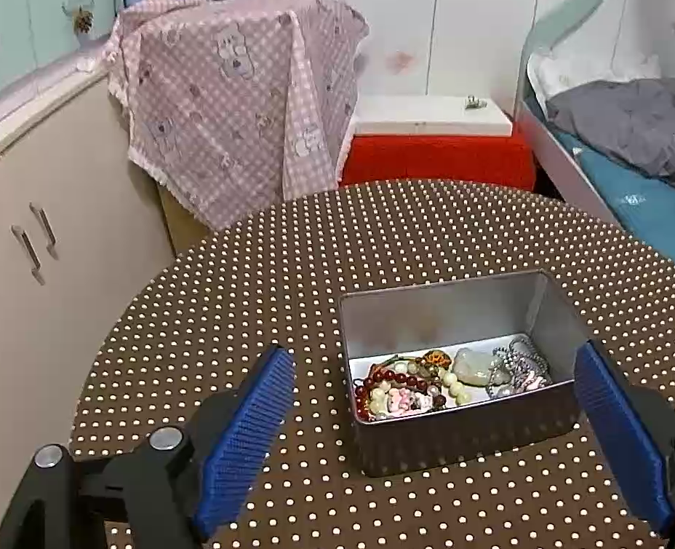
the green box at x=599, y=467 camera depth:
not visible
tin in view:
Y
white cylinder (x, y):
not visible
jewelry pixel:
x=450, y=378
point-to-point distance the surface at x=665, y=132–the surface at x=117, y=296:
156.4 cm
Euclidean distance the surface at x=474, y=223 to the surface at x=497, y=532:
30.4 cm
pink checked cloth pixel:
x=236, y=101
